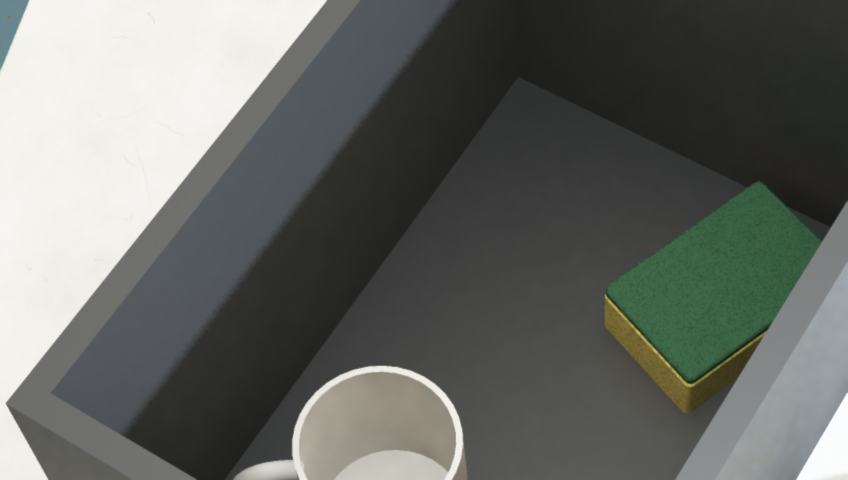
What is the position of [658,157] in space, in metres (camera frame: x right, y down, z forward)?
(0.129, -0.045, 1.113)

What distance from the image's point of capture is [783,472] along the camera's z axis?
956mm

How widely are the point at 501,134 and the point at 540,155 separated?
0.026 metres

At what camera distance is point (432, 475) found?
1021 millimetres

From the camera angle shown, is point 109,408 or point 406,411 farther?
point 406,411

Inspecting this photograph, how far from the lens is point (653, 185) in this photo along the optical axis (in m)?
1.104

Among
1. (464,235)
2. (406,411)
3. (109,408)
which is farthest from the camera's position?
(464,235)

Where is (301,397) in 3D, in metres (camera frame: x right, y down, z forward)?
(-0.064, 0.082, 1.053)

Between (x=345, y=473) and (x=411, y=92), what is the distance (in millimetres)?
195

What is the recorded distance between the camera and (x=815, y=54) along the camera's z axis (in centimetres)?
96.9

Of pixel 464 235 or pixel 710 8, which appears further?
pixel 464 235

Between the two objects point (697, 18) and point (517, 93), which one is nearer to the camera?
point (697, 18)

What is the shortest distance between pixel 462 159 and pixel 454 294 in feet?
0.279

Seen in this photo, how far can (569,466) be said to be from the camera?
1.023 metres

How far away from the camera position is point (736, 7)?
0.976 meters

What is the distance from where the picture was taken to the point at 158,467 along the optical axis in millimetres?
799

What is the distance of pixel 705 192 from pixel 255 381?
0.271m

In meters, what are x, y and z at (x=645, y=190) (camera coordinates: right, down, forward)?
(0.121, -0.027, 1.102)

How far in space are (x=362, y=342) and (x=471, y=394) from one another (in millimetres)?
66

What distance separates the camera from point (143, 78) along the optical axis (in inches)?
45.90

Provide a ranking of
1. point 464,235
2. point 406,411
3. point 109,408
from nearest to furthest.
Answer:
point 109,408 → point 406,411 → point 464,235

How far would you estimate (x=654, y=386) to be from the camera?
1.043m

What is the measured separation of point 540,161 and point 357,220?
0.135 meters
